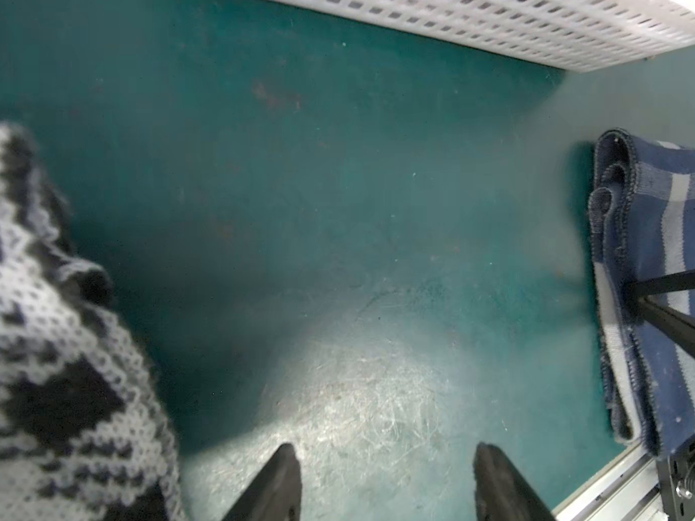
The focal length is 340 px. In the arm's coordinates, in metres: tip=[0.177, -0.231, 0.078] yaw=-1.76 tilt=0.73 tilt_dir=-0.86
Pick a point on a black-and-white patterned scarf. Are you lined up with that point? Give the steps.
Black-and-white patterned scarf: pixel (14, 372)
Where the gripper would land if it went straight down: (321, 406)
Gap right in the image ≈ -0.085 m
Gap up in the image ≈ 0.030 m
Image right, in the arm's axes = (cos(yaw), sin(yaw)) = (cos(-1.76), sin(-1.76)) = (-0.188, -0.982)
Image up, in the arm's axes = (-sin(yaw), cos(yaw)) = (0.982, -0.188)
Move = gap right × image right + gap up × image up = -0.085 × (-0.188, -0.982) + 0.030 × (0.982, -0.188) = (0.045, 0.078) m
Target = tip + move = (0.177, -0.231) + (0.045, 0.078) = (0.222, -0.153) m
Distance to move = √(0.045² + 0.078²) = 0.090 m
Lined up (within 0.02 m)? 0.090 ≥ 0.02, so no
